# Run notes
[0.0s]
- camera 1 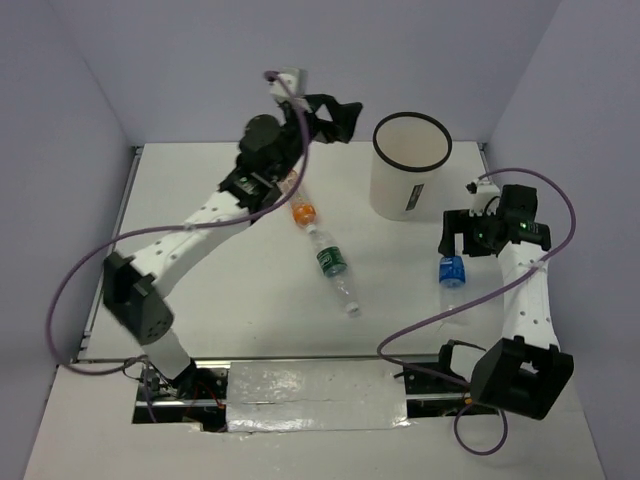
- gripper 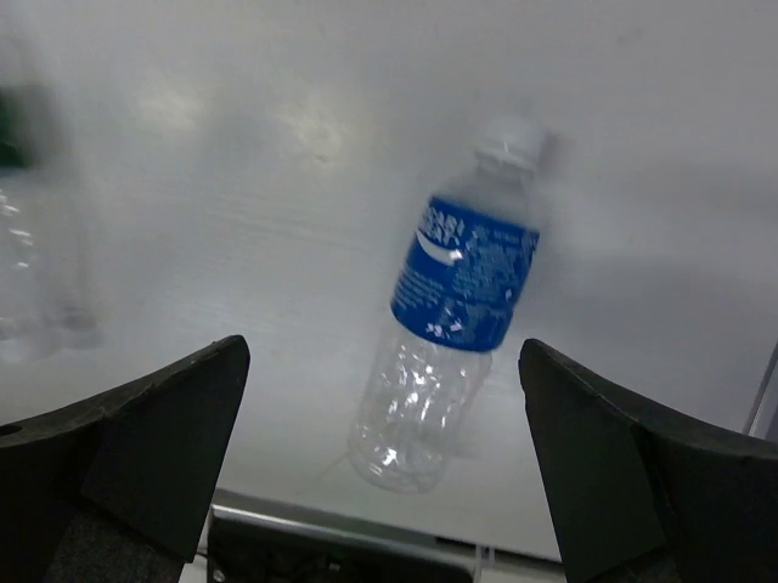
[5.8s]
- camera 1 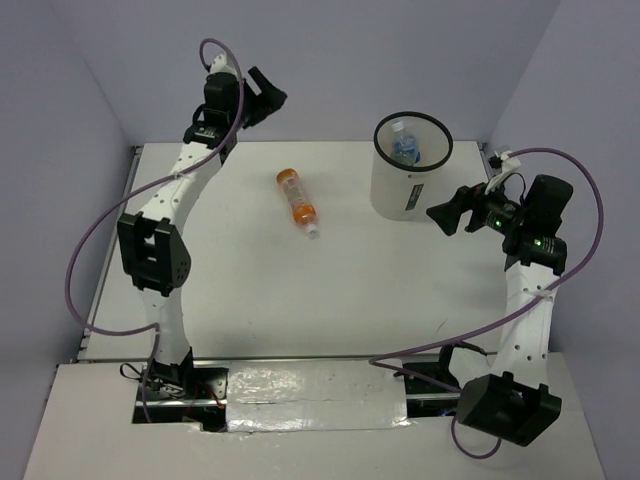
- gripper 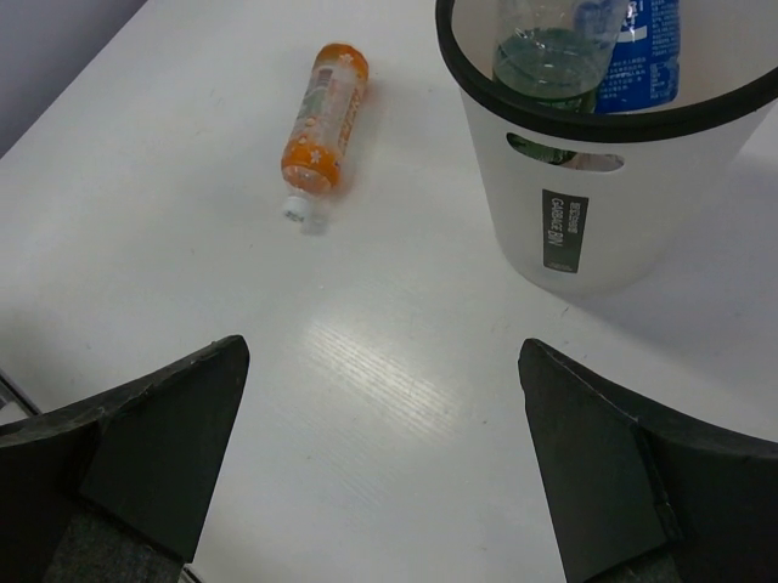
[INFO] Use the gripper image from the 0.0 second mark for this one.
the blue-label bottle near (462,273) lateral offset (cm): right by 4
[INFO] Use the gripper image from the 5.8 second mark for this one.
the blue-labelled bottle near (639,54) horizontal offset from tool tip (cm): right by 15
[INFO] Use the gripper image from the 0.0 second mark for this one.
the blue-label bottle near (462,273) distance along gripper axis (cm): 7
